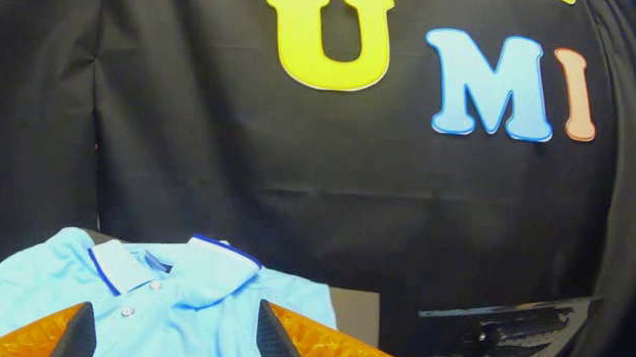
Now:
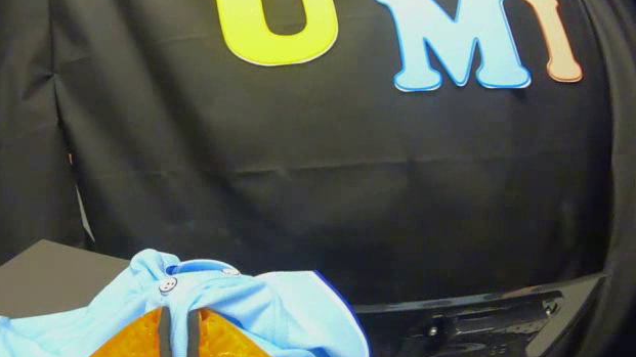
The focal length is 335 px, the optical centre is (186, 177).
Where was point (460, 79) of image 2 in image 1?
[491, 127]
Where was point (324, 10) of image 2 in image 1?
[378, 44]
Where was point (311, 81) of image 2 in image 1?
[355, 110]
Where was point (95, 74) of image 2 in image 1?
[140, 68]
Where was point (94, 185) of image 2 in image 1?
[114, 182]
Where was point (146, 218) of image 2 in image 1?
[166, 222]
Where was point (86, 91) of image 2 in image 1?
[126, 84]
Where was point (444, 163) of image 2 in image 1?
[464, 202]
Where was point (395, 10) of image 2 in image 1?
[443, 54]
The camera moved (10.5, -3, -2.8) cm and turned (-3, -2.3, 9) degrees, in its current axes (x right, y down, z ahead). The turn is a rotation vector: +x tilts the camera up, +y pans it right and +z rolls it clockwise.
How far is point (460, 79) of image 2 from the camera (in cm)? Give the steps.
In image 1: (491, 127)
Lens distortion: too large to triangulate
Depth ≈ 52.9 cm
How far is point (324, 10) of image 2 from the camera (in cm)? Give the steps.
In image 1: (378, 44)
Lens distortion: too large to triangulate
Depth ≈ 64.3 cm
